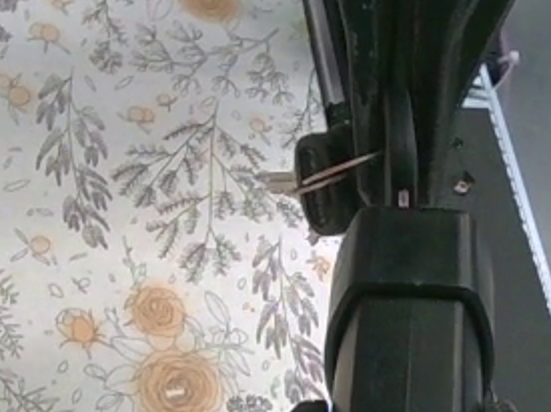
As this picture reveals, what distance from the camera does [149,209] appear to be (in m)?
0.475

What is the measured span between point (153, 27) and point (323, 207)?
1.140 feet

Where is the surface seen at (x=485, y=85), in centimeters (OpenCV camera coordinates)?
(14.9, -8.5, 60.3)

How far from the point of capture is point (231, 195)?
496 millimetres

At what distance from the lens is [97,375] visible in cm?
41.9

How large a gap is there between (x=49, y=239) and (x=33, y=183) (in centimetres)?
3.3

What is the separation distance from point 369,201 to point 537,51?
491 mm

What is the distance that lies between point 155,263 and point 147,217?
0.089ft

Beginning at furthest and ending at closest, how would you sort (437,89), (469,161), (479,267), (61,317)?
(469,161) > (61,317) > (437,89) > (479,267)

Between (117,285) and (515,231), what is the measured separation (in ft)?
0.826

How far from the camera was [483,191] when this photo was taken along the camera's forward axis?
550 millimetres

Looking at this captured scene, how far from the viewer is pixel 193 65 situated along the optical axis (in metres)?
0.536

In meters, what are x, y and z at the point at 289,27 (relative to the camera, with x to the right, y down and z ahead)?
(0.012, -0.114, 0.576)

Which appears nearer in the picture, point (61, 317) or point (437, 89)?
point (437, 89)

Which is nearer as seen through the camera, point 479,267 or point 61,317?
point 479,267

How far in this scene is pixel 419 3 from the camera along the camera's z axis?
0.579 feet

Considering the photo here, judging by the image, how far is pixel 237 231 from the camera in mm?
485

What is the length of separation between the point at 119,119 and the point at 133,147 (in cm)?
1.9

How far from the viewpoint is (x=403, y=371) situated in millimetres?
121

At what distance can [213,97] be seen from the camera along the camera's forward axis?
1.735ft

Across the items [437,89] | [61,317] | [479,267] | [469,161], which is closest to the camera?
[479,267]

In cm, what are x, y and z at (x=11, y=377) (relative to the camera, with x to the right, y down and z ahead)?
(-11.8, 7.9, 40.7)

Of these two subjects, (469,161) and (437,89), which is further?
(469,161)
